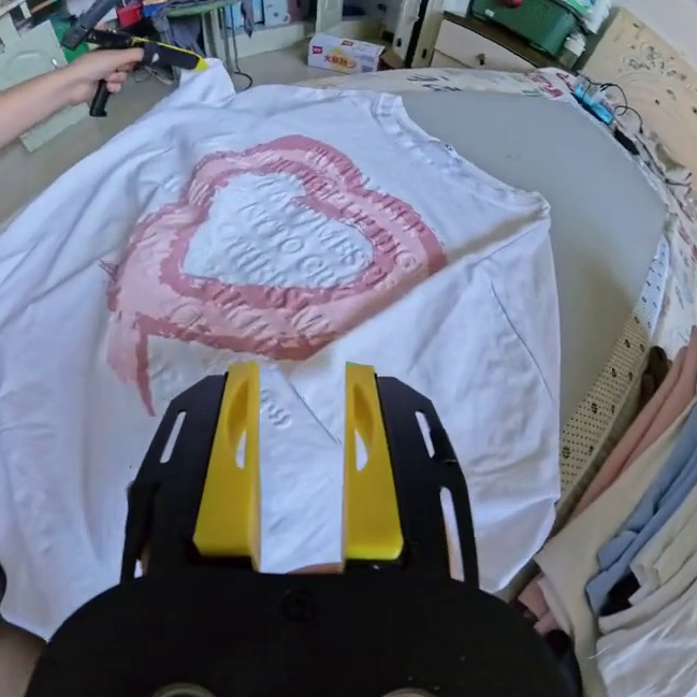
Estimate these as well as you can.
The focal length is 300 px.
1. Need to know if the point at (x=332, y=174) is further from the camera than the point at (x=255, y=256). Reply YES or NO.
YES.
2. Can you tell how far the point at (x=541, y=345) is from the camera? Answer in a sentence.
I'd say 20.1 inches.
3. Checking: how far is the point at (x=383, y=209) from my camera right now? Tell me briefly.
Somewhere near 21.8 inches.
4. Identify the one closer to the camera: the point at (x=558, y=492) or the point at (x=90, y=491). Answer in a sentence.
That's the point at (x=90, y=491).
